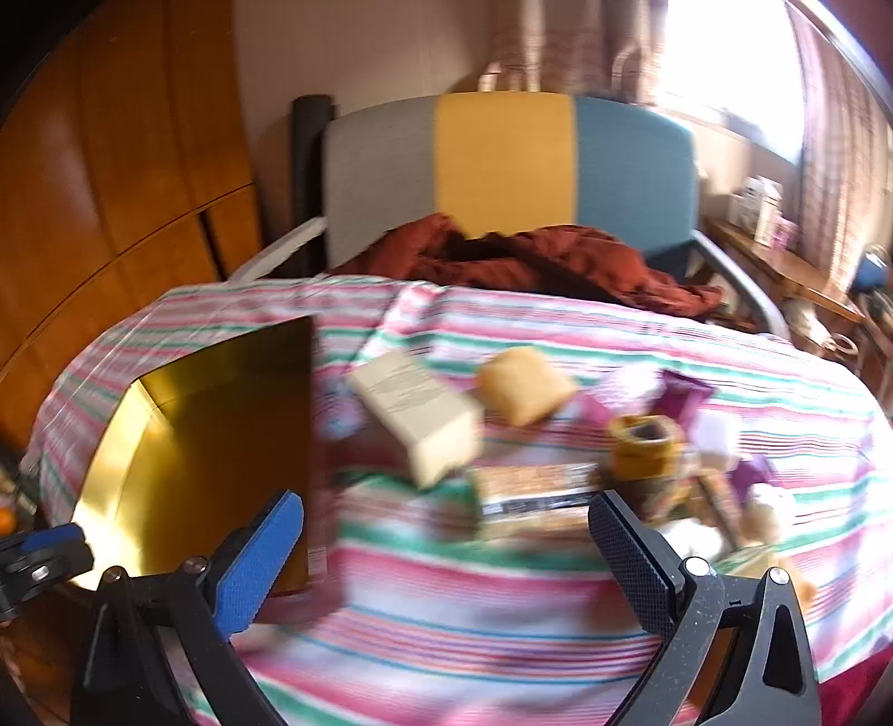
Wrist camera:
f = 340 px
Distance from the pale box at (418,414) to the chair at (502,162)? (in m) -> About 0.836 meters.
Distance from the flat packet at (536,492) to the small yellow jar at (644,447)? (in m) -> About 0.077 meters.
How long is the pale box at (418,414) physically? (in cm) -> About 10.6 centimeters.
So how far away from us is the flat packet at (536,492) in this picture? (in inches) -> About 8.2 inches.
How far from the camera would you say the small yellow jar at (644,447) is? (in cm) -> About 19.0 centimeters.
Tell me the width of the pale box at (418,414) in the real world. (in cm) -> About 5.4 centimeters.
